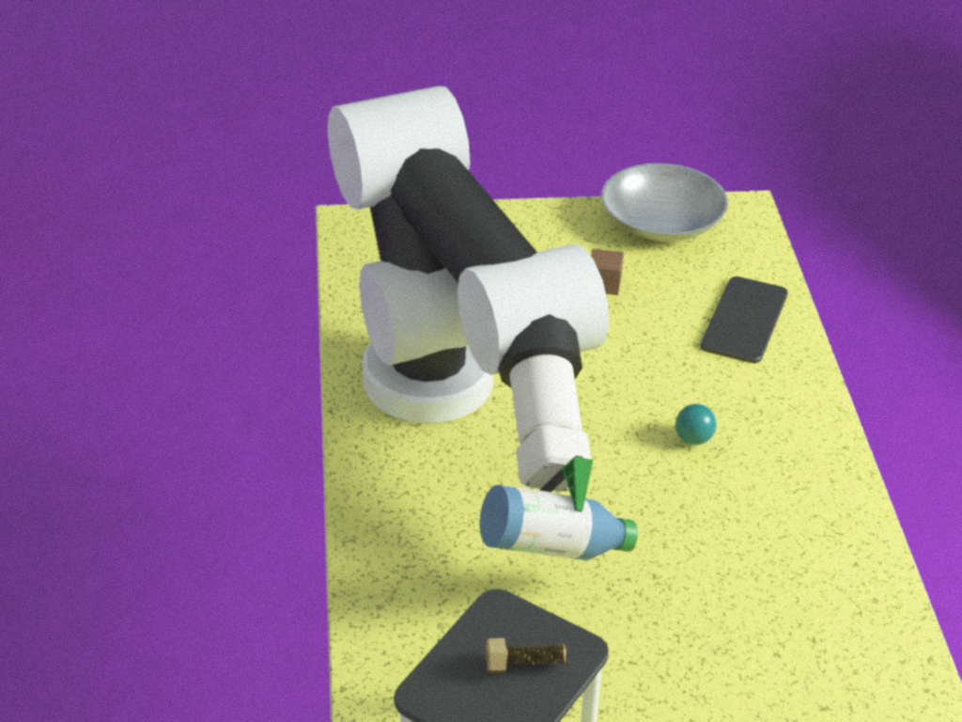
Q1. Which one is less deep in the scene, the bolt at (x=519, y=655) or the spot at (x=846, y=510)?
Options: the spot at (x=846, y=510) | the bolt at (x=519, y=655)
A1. the bolt at (x=519, y=655)

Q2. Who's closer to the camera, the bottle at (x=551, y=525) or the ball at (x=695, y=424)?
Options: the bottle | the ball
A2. the bottle

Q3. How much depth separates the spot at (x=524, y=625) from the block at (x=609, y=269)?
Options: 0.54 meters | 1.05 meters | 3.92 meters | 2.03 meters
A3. 0.54 meters

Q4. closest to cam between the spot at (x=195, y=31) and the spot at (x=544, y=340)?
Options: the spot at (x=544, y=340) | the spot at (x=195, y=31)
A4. the spot at (x=544, y=340)

